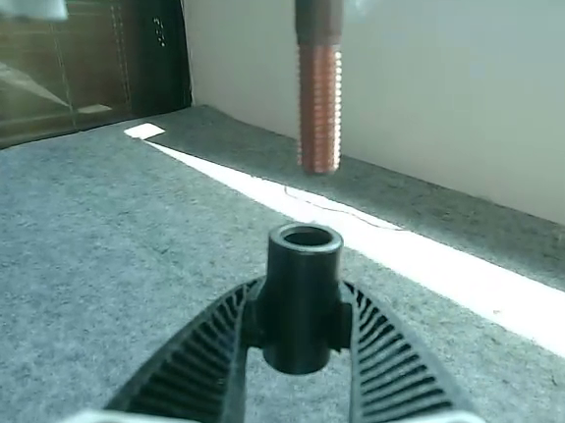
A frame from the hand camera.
* **the black sleeve real width (millimetres):** 22
* **camera-to-black sleeve distance (millimetres):** 108
